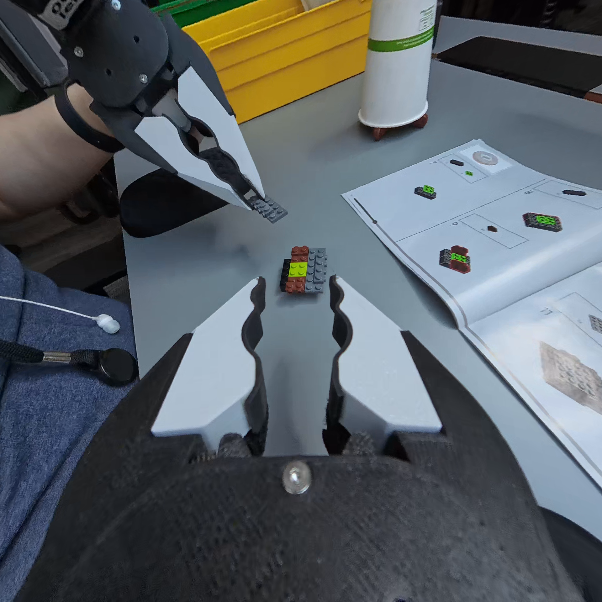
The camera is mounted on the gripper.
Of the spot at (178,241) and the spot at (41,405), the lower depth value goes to the spot at (41,405).
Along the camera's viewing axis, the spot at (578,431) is 6 inches out.
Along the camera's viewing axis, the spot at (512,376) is 6 inches out.
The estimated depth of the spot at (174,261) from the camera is 11 inches.
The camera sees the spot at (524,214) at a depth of 9 inches.
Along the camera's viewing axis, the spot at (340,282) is 5 inches out.
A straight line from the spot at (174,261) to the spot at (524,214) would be 14 inches long.
